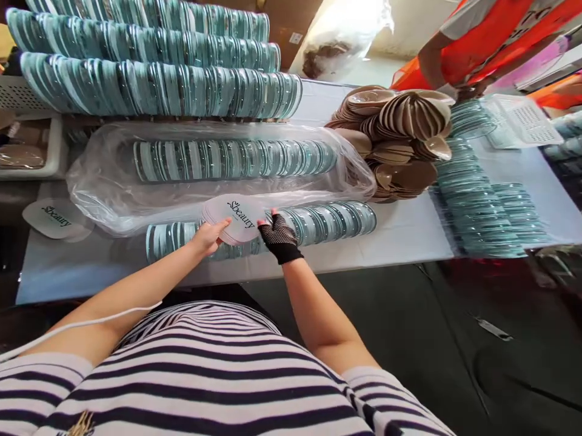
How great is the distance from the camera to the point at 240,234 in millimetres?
435

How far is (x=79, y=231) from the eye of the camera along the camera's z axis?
1.360ft

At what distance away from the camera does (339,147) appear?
692 mm

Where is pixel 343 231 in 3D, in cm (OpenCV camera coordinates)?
(15.4, 5.6, 65.7)

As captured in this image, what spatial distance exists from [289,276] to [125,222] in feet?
1.530

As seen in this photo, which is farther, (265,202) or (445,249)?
(445,249)

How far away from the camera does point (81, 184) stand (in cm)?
37.1

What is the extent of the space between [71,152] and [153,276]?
2.060 feet

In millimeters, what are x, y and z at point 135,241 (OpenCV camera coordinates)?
(-471, 97, 491)

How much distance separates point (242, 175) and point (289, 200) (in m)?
0.216

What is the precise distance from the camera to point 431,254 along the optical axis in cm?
94.7

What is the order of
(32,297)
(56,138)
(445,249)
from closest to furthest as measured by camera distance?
1. (32,297)
2. (56,138)
3. (445,249)

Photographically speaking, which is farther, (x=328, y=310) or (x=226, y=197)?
(x=226, y=197)

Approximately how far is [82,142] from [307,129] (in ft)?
2.319

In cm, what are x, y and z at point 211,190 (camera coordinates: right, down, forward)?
(-26.6, -12.4, 59.9)

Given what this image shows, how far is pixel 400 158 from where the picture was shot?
82.2 centimetres

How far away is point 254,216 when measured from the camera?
1.487ft

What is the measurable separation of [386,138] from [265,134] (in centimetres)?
42.7

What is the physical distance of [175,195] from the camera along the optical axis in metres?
0.537

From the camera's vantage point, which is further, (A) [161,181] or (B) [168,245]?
(A) [161,181]

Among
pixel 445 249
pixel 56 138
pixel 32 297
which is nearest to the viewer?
pixel 32 297

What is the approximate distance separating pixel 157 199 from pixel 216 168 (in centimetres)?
22.8

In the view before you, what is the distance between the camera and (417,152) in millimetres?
847
